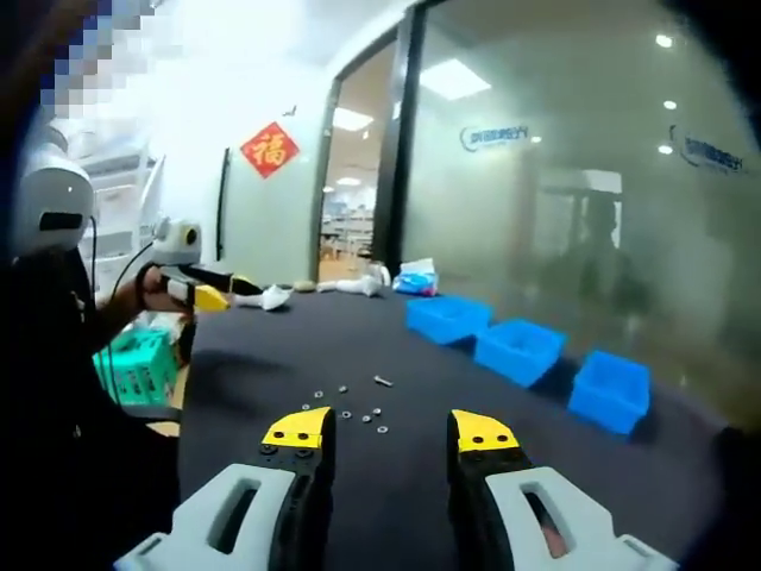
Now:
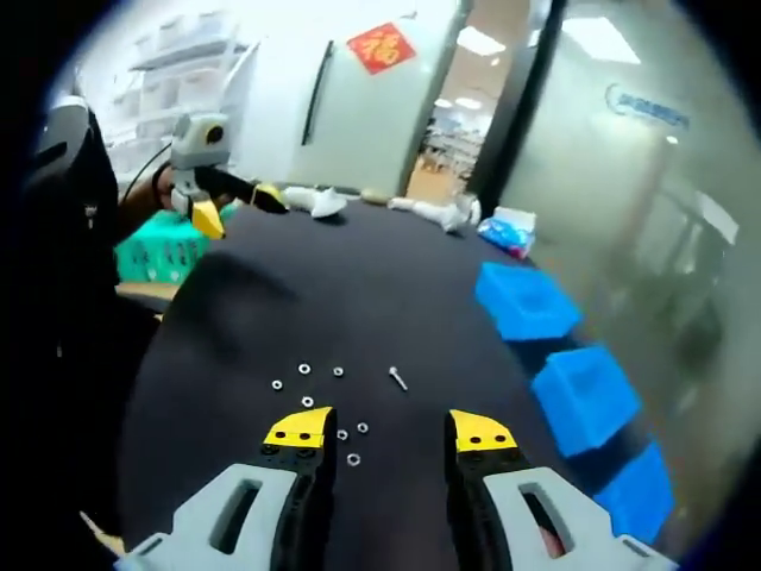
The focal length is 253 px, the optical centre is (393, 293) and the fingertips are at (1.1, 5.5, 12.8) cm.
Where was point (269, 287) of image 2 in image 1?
[255, 366]
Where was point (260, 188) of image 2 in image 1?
[236, 277]
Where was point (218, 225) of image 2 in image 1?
[223, 299]
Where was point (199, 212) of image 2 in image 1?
[202, 291]
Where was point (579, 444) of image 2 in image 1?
[535, 375]
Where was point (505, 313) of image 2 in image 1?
[435, 326]
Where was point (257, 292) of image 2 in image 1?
[252, 368]
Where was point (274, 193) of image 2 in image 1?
[248, 280]
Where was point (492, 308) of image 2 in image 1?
[424, 329]
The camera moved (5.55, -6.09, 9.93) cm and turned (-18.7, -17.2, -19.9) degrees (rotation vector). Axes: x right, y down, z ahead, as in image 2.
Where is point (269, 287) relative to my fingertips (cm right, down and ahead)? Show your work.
In image 1: (255, 366)
Lens distortion: too large to triangulate
Depth ≈ 27.3 cm
Right of the camera ≈ -14.6 cm
Down from the camera ≈ -0.7 cm
Offset = (right, down, depth) − fingertips = (-14.6, -0.7, 27.3) − (1.1, 5.5, 12.8) = (-15.7, -6.2, 14.5) cm
Between the fingers? no
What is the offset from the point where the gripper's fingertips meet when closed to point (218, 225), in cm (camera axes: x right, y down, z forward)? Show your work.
In image 1: (223, 299)
Lens distortion: noticeable, but triangulation still works here
Without the rotation = (223, 299) rotated by (18.7, 17.2, 19.9) degrees = (329, 177)
Shift in x = 329 − 218 = 111 px
Pixels from centre = 329 − 393 = -64 px
Depth = (focal length × move right − pixels from centre × move ahead) / shift = (253 × 5.55 − (-64) × 9.93) / 111 = (1404.15 − (-635.52)) / 111 = 2039.67 / 111 = 18.4 cm
Right of the camera ≈ -16.0 cm
Down from the camera ≈ -6.2 cm
Offset = (right, down, depth) − fingertips = (-16.0, -6.2, 18.4) − (1.1, 5.5, 12.8) = (-17.1, -11.7, 5.6) cm
Between the fingers? no
